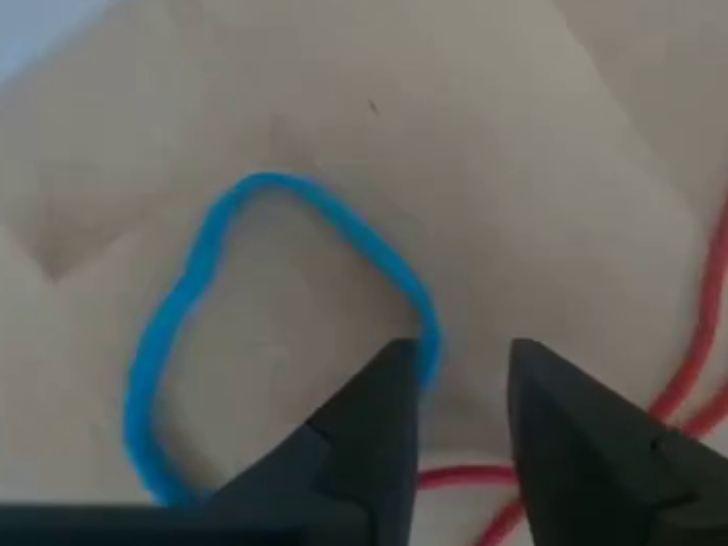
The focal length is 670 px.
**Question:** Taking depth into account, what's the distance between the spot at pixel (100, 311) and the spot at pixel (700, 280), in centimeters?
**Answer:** roughly 10.2 cm

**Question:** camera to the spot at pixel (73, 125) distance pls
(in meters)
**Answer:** roughly 0.112 m

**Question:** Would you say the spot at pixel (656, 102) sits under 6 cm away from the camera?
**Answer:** no

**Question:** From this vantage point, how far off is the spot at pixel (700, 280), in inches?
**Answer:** roughly 4.4 in

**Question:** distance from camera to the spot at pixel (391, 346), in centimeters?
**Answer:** roughly 10.0 cm

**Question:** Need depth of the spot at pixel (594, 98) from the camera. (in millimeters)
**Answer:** roughly 108 mm

